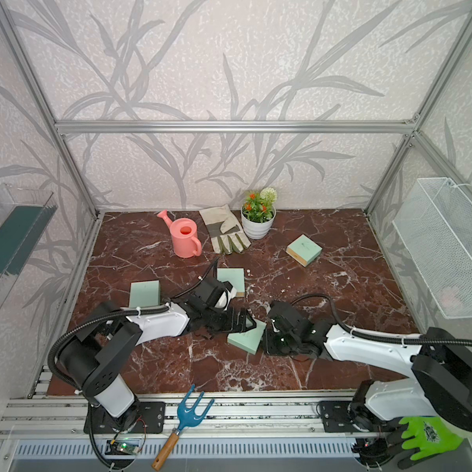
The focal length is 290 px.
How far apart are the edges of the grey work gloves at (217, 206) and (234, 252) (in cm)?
24.3
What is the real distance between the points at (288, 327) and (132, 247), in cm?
68.5
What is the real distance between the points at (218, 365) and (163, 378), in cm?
16.0
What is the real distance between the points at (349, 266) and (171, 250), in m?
0.663
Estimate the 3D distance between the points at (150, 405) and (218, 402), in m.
0.183
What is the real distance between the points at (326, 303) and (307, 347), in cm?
37.0
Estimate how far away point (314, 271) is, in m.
1.044
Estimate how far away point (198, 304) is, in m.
0.716
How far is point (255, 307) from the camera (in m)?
0.955
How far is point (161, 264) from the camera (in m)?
1.064
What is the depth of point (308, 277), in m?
1.032
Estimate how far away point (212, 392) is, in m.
0.795
